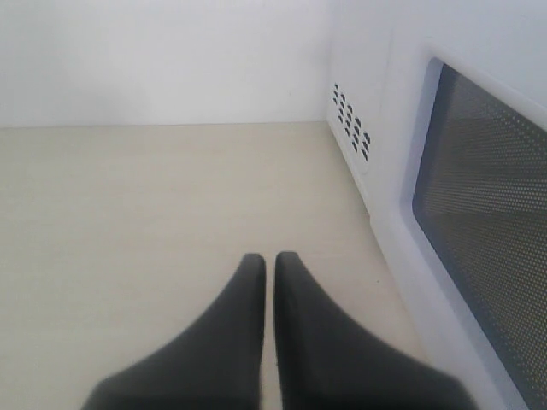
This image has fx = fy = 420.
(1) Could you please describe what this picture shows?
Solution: The picture shows two dark gripper fingers over a plain, light beige surface, with a white wall behind and a white panel with a dark grey mesh section and small dark holes on the right.
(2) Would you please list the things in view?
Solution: In view are two dark gripper fingers, a light beige surface, a white wall, and a white panel with a dark mesh section and small holes.
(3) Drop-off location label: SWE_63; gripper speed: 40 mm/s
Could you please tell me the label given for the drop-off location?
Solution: The drop-off location label is SWE_63.
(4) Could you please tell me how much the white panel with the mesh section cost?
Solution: I'm sorry, but I can't tell its price from the photo.
(5) What is the direct line distance between the surface at (182, 66) and the table located at (128, 214) (inches)? Return JSON.
Solution: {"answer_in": 9.8}
